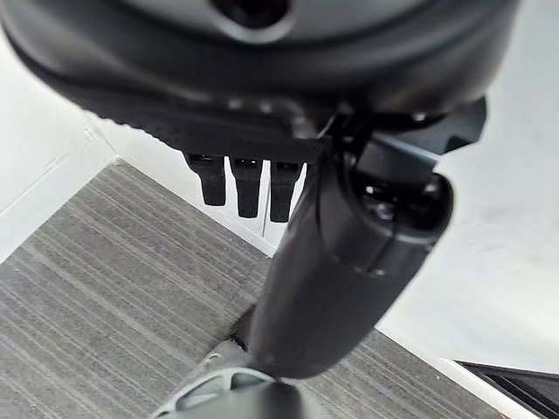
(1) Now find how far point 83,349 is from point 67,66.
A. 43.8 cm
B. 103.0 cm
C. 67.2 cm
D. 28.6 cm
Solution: C. 67.2 cm
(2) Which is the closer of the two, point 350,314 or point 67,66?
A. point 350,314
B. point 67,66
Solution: B. point 67,66
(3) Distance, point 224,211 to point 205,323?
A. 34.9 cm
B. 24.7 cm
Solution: B. 24.7 cm
